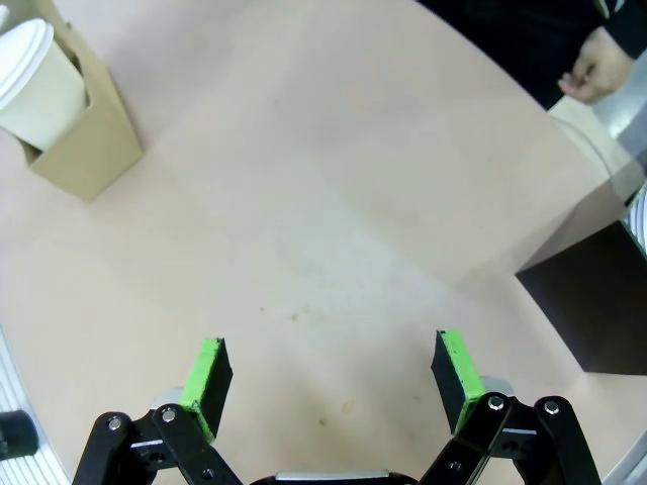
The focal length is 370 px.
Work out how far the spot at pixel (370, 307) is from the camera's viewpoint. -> 10.8 inches
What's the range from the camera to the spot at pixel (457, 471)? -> 2.6 inches
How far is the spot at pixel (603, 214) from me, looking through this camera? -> 6.6 inches
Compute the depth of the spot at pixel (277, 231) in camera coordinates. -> 11.6 inches
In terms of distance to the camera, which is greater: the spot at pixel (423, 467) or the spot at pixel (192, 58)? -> the spot at pixel (192, 58)
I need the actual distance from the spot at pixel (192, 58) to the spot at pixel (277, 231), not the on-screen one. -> 9.1 inches
